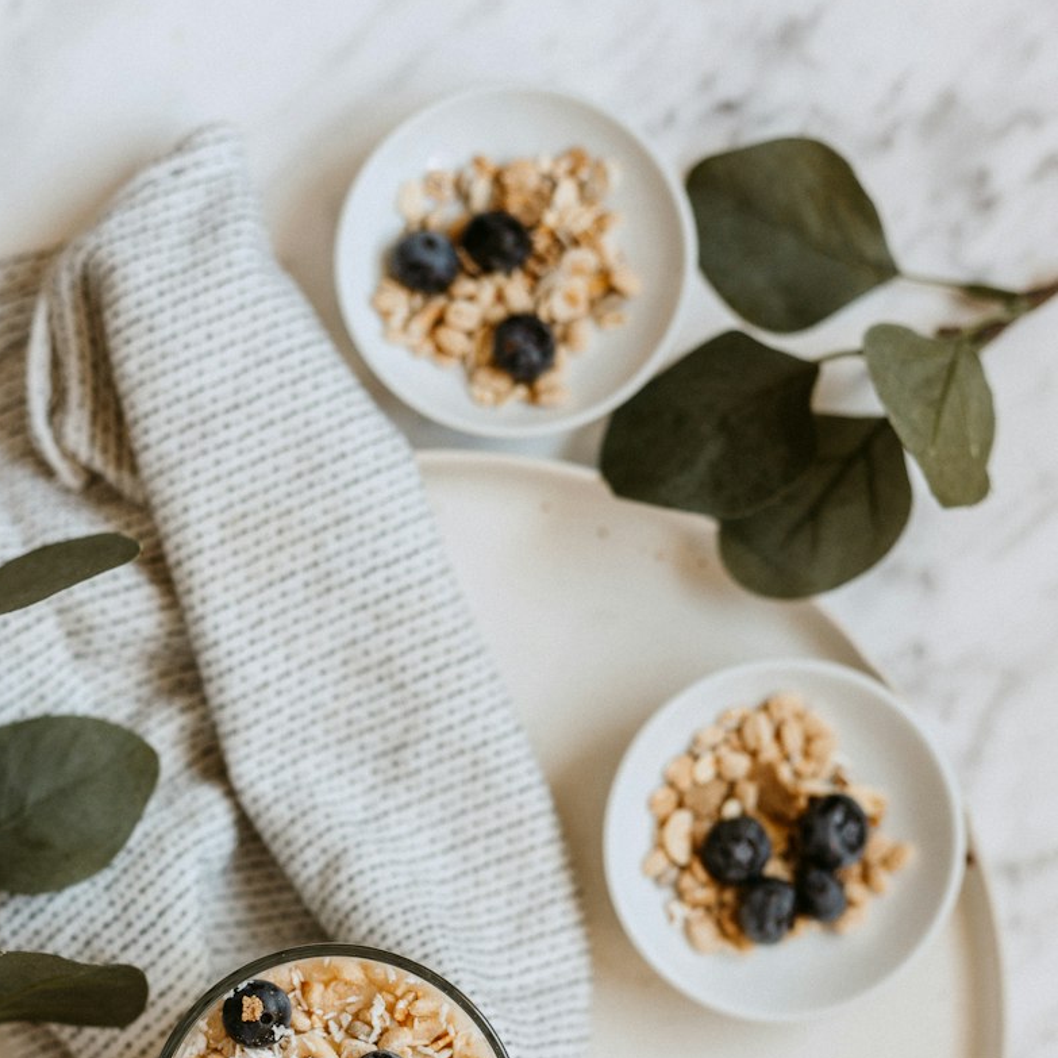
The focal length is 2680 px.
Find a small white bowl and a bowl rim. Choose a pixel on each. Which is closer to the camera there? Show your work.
Small white bowl: at (814, 953), depth ~ 64.8 cm
Bowl rim: at (204, 1010), depth ~ 57.8 cm
Compare the depths: 57.8 < 64.8
Closer: bowl rim
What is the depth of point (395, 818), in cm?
63.5
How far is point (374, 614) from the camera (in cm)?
63.2
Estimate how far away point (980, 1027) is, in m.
0.663
